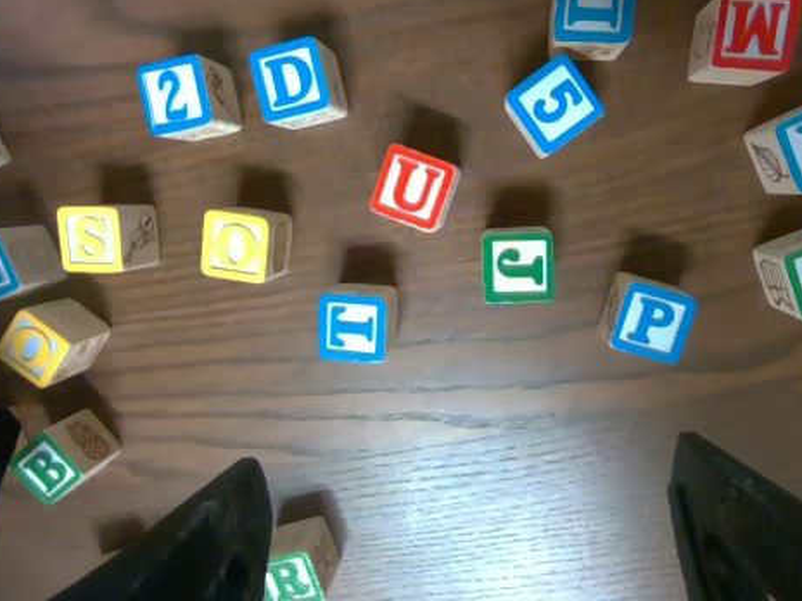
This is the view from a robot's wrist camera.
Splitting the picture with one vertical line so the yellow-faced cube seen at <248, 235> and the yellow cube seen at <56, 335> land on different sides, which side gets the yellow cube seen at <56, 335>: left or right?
Left.

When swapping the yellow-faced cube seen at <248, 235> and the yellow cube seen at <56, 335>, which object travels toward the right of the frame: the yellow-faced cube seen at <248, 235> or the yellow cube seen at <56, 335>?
The yellow cube.

